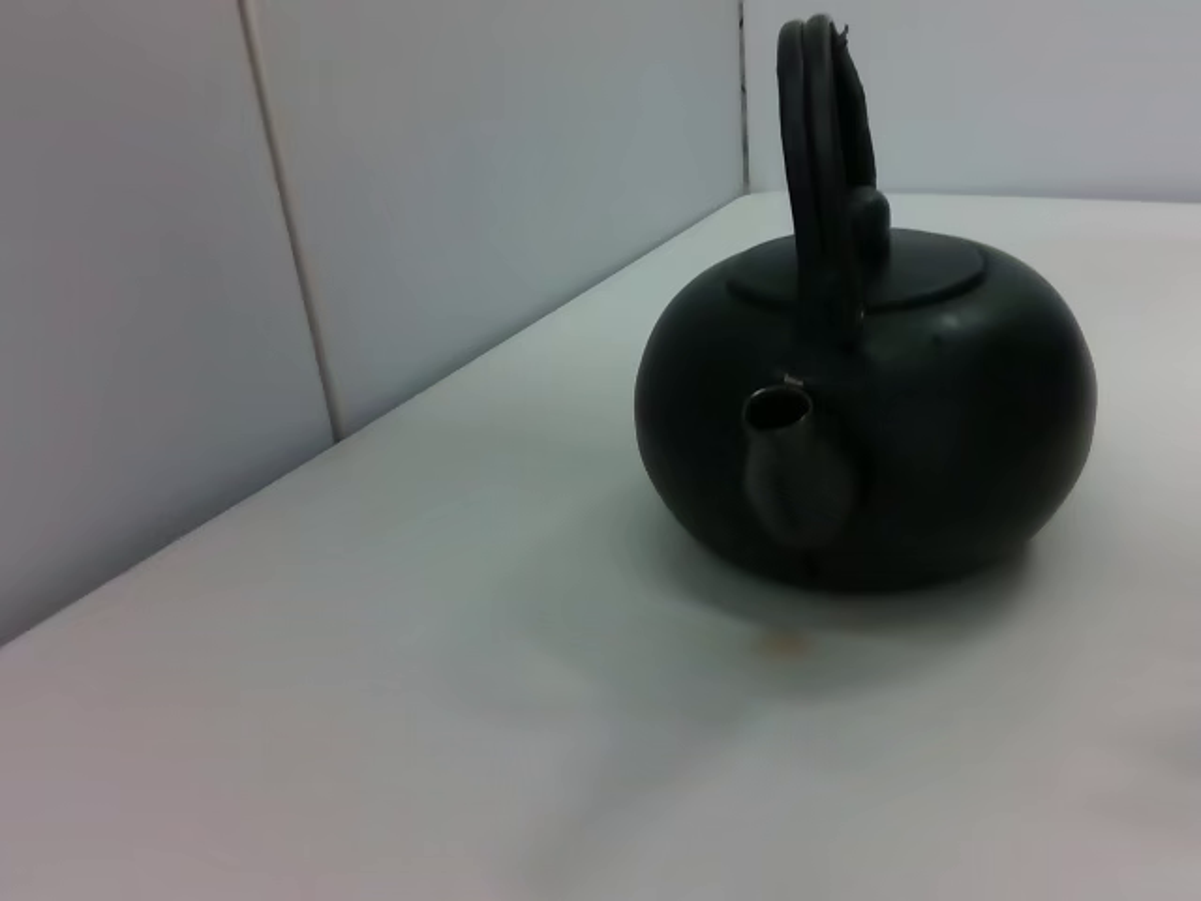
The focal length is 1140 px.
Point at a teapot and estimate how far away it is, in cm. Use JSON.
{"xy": [866, 395], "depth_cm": 29.4}
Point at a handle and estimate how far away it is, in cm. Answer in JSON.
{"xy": [836, 198], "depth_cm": 28.7}
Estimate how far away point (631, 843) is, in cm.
25.9
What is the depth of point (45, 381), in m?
0.368
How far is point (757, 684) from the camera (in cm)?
30.5
